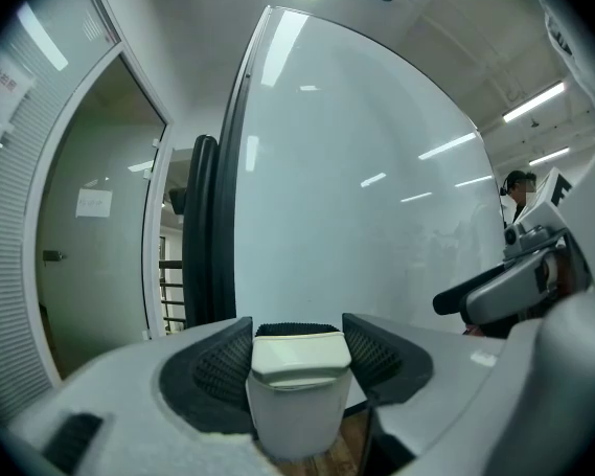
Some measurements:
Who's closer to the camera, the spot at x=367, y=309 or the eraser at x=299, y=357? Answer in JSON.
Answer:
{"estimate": "eraser at x=299, y=357"}
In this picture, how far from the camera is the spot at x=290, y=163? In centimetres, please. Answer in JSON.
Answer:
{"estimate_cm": 14.6}
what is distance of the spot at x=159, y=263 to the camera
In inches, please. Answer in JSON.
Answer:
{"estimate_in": 46.1}
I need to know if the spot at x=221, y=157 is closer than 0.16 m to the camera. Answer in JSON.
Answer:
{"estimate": true}
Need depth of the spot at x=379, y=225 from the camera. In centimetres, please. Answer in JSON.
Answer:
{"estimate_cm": 16.8}
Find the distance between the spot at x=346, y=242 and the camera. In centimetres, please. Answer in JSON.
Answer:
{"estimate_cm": 15.4}
